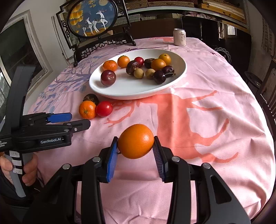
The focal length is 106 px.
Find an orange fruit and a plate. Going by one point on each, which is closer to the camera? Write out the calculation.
Orange fruit: at (136, 140), depth ≈ 10.1 cm
Plate: at (129, 86), depth ≈ 24.1 cm
Compare the depths: 10.1 < 24.1
Answer: orange fruit
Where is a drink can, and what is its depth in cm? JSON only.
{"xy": [179, 37], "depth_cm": 38.1}
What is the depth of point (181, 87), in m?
0.210
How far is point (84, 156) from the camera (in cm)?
15.2
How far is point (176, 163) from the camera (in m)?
0.071
